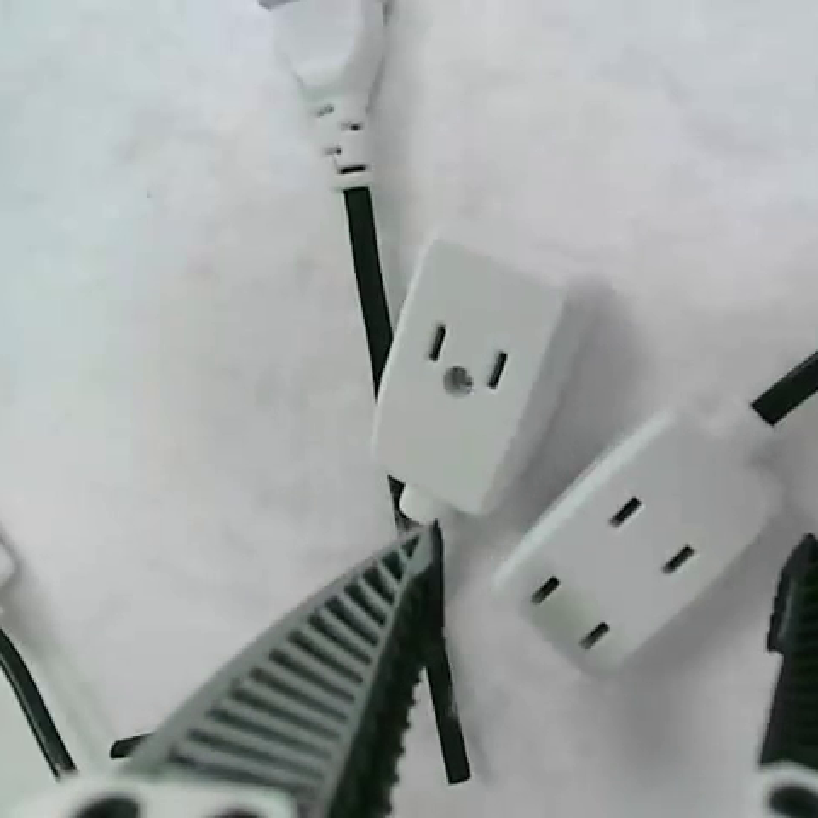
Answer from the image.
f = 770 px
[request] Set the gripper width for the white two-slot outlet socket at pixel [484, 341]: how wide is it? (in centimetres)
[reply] 3.1 cm
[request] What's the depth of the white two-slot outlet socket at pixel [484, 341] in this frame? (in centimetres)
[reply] 13.0 cm
